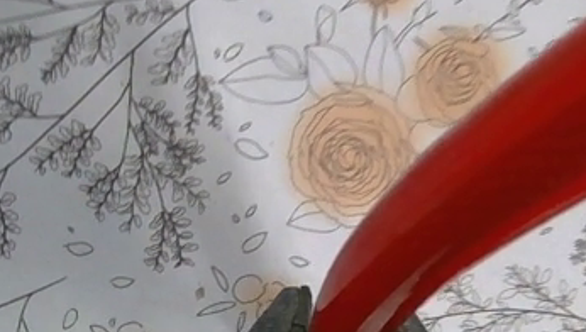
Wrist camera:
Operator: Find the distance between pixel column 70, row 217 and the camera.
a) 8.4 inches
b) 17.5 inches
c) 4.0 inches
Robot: a
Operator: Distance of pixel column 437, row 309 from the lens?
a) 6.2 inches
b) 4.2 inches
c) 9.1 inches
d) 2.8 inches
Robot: c
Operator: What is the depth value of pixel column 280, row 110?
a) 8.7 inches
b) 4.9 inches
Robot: a
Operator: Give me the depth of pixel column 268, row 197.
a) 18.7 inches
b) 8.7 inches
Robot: b
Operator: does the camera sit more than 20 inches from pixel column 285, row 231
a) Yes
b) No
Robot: b
